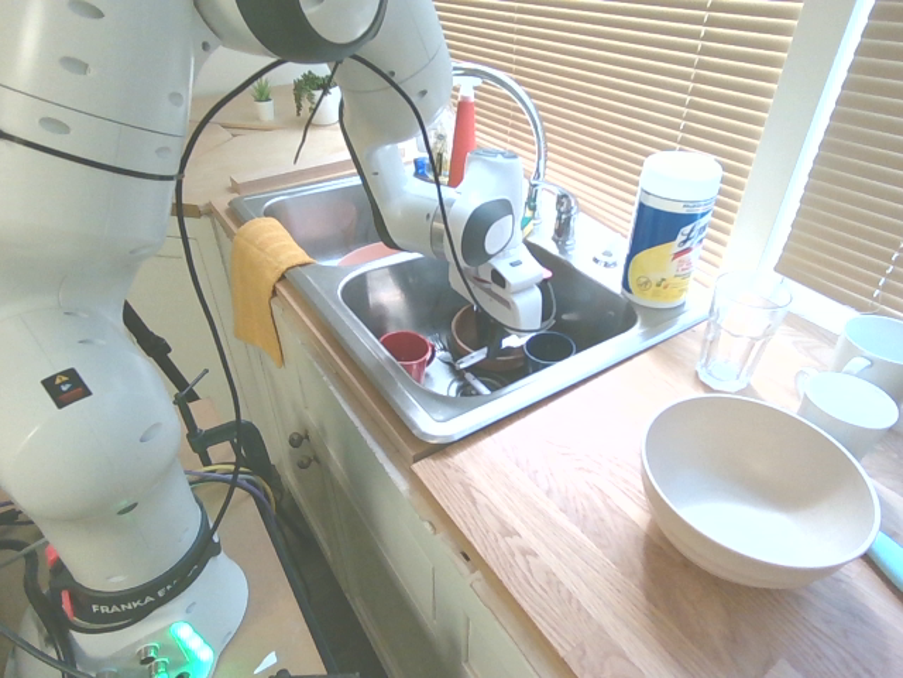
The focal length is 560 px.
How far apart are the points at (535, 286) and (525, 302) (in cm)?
3.3
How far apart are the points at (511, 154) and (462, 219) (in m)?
0.128
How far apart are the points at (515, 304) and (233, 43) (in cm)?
49.2
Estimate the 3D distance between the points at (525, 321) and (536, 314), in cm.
2.1
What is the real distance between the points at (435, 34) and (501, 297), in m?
0.409
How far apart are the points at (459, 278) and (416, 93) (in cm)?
43.4
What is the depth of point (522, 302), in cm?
78.6
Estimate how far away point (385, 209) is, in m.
0.720
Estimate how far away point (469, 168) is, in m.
0.725
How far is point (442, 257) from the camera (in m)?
0.721
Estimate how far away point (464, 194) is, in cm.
69.7
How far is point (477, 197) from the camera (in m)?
0.693
